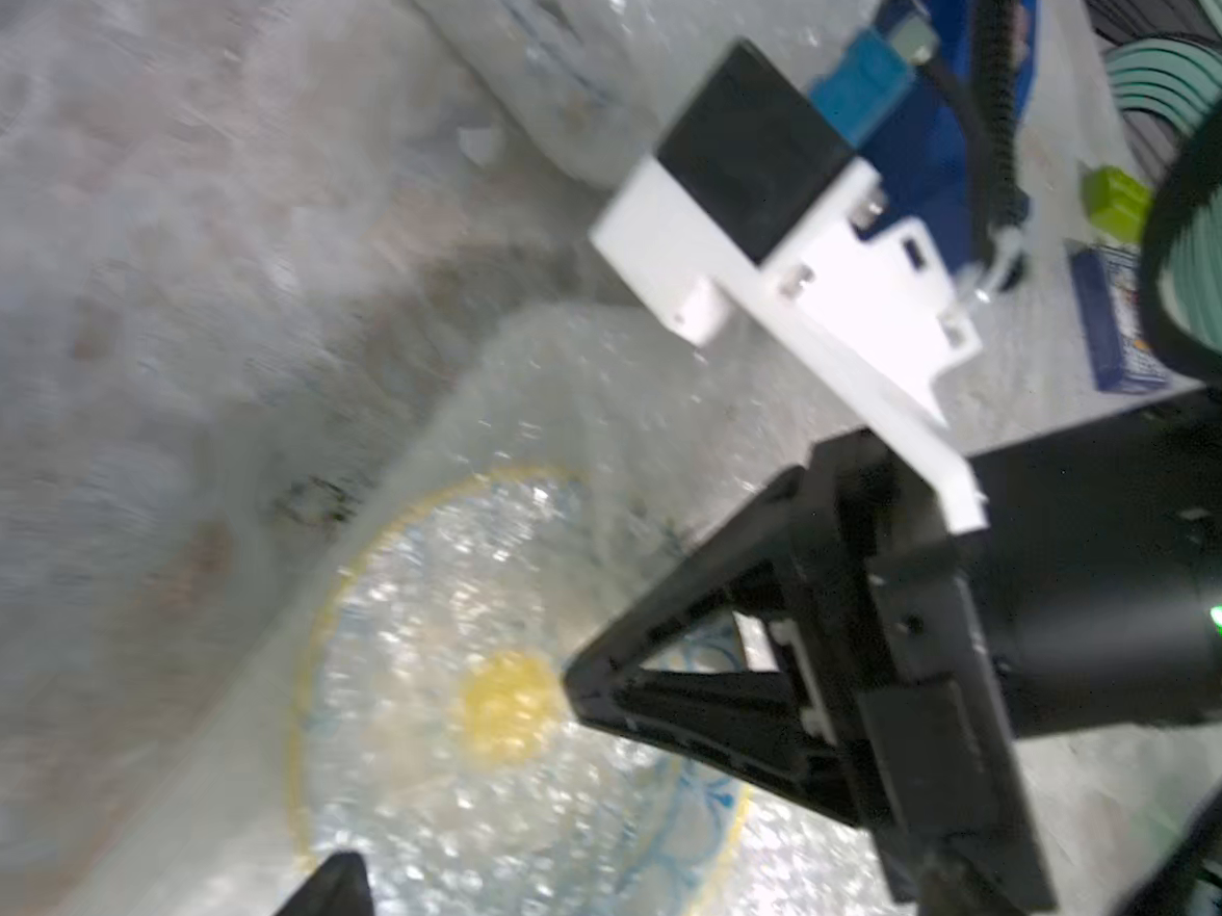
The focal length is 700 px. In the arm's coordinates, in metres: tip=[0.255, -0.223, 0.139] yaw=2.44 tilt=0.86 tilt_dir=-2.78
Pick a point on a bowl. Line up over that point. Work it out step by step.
Bowl: pixel (479, 791)
Going straight down, the gripper lands at: (463, 778)
Error right in the image ≈ 0.004 m
Error up in the image ≈ -0.003 m
Image right, in the arm's axes = (cos(yaw), sin(yaw)) = (cos(2.44), sin(2.44)) = (-0.764, 0.645)
Image up, in the arm's axes = (-sin(yaw), cos(yaw)) = (-0.645, -0.764)
Move = error right × image right + error up × image up = 0.004 × (-0.764, 0.645) + (-0.003) × (-0.645, -0.764) = (-0.001, 0.005) m
New position = tip + move = (0.255, -0.223) + (-0.001, 0.005) = (0.254, -0.218) m
Length of the move = √((-0.001)² + 0.005²) = 0.005 m
Lined up before the move (within 0.02 m)? 0.005 < 0.02, so yes
